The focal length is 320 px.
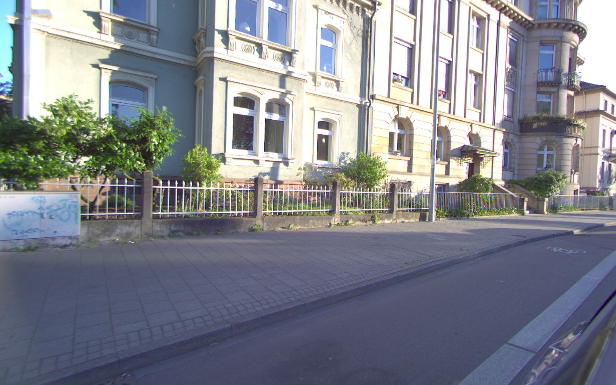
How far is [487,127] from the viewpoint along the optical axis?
21465mm

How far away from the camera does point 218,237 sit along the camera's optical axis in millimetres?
7014

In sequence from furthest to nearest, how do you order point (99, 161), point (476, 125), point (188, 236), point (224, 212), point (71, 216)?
point (476, 125) → point (224, 212) → point (188, 236) → point (99, 161) → point (71, 216)

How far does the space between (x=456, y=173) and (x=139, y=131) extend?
1836cm

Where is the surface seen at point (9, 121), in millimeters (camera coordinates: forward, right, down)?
(5416, -5008, -1099)

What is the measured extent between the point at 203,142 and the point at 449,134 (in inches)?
601

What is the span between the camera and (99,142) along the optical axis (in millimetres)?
6532

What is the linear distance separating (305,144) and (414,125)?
23.7 ft

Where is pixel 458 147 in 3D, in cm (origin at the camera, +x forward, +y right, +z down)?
(1961, 951, -247)

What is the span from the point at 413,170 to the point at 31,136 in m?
16.0

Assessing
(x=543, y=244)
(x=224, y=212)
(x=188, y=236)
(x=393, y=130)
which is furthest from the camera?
(x=393, y=130)

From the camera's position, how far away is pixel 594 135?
3562cm

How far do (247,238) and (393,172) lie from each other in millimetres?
11162

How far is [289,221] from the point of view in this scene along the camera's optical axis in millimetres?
8694

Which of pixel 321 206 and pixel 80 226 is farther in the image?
pixel 321 206

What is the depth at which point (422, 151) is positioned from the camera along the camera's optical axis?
17696 millimetres

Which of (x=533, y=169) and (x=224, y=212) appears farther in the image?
(x=533, y=169)

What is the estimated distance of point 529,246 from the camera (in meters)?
8.26

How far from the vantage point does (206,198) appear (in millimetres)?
8242

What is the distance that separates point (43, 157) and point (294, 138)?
293 inches

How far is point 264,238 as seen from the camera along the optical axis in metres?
7.16

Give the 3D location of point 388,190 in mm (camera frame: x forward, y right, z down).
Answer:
(12451, 3294, 63)

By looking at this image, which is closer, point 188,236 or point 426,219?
point 188,236
